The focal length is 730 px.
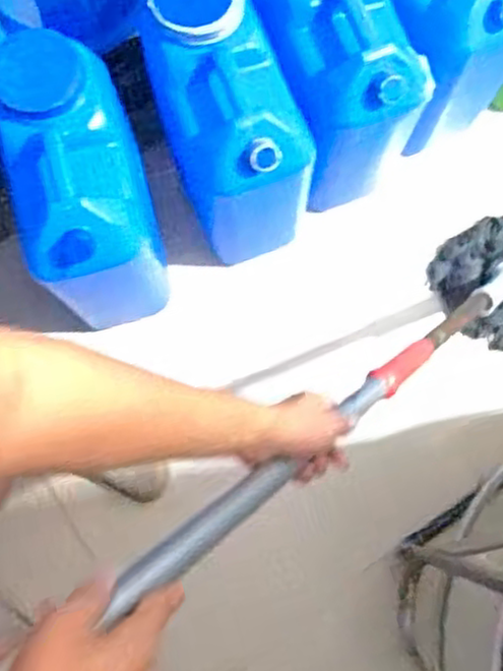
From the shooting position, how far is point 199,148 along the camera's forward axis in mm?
949

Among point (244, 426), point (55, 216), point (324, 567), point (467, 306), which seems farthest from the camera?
point (324, 567)

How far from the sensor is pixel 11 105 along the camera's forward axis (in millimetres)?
908

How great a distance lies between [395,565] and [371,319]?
400mm

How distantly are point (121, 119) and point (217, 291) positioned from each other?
0.39 metres

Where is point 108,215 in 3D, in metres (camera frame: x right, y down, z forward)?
(-0.180, -0.152, 0.912)

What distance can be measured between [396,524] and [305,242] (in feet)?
1.62

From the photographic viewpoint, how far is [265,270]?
1265 millimetres

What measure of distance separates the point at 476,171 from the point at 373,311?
0.32 metres

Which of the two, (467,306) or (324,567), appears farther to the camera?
(324,567)

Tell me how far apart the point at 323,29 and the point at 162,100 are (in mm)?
240

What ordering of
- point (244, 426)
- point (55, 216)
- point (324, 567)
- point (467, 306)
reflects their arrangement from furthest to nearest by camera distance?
1. point (324, 567)
2. point (467, 306)
3. point (55, 216)
4. point (244, 426)

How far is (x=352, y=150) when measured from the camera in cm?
107.8

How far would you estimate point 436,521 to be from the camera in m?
1.18

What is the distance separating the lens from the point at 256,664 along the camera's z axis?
121.8cm

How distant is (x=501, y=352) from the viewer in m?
1.24

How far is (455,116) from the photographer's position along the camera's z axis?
118.6 centimetres

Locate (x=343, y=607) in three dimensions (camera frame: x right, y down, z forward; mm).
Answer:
(149, 437, 1201)

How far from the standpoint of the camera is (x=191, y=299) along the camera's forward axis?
4.161 ft

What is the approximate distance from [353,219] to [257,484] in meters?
0.82

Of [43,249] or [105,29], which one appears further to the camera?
[105,29]

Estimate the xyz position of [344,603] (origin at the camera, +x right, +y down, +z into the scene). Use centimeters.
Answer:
(15.1, 43.0, 120.1)

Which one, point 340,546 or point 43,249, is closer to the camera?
point 43,249
